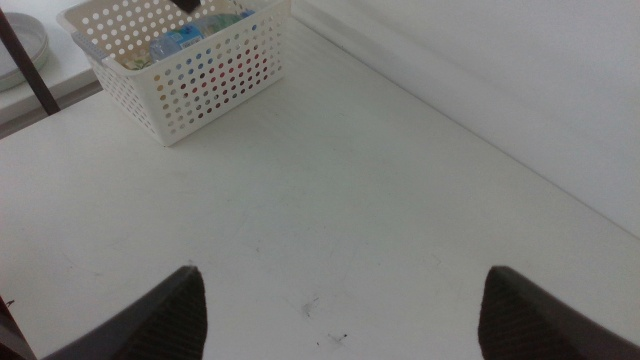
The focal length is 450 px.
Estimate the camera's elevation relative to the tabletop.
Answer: The camera is at 49.6 centimetres.
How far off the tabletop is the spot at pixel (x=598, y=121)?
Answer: It's 11.2 centimetres up.
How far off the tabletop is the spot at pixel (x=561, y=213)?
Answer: It's 0.0 centimetres up.
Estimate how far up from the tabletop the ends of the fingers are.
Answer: The tips are 38.2 centimetres up.
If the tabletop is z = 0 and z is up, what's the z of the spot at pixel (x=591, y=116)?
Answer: It's 11.3 centimetres up.
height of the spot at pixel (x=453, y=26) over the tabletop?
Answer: It's 13.2 centimetres up.
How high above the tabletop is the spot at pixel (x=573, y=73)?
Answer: Its height is 15.2 centimetres.
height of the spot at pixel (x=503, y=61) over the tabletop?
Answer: Its height is 12.2 centimetres.
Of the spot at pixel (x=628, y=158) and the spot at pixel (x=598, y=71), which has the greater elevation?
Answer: It's the spot at pixel (x=598, y=71).
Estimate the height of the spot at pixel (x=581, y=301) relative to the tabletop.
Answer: It's 0.0 centimetres up.
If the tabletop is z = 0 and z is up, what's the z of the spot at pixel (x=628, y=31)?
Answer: Its height is 22.7 centimetres.
